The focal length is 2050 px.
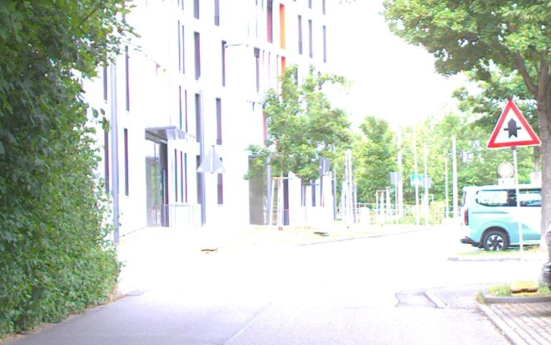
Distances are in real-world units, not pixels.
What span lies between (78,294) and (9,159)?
2582 millimetres

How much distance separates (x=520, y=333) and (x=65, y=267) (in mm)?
5263

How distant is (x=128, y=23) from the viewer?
27.8 metres

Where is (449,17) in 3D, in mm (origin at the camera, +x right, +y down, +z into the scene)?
(4309, -3815, 50667)

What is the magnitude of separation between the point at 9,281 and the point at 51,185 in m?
1.57

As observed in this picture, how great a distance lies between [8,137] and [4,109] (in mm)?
1781

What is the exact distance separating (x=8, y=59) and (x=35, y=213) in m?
2.76

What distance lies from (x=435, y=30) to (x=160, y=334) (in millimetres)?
29230

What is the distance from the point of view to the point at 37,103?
22.3 m

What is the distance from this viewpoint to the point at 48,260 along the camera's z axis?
75.4ft

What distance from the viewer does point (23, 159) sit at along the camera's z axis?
2299cm

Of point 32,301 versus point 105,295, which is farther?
point 105,295

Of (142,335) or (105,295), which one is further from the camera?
(105,295)

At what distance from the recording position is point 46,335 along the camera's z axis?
22.8 m

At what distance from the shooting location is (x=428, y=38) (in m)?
51.1

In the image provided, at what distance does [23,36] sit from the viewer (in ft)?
60.3

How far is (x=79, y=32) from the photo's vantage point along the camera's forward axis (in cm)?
2305

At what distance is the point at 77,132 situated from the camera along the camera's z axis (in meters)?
23.0

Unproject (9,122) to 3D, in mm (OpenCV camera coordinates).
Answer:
(-2722, -507, 21128)

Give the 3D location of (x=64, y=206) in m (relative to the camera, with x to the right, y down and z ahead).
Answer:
(-2.41, 0.39, 23.59)
